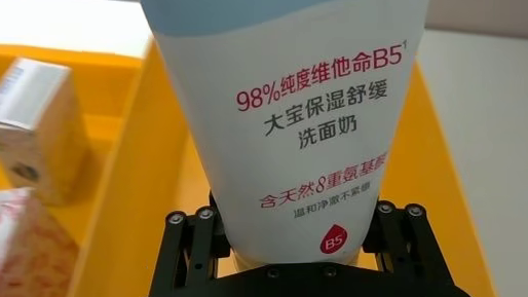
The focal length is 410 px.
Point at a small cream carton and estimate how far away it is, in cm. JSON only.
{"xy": [29, 119], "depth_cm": 23.9}
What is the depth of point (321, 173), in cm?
10.2
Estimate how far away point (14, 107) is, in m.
0.237
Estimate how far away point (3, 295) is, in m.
0.193
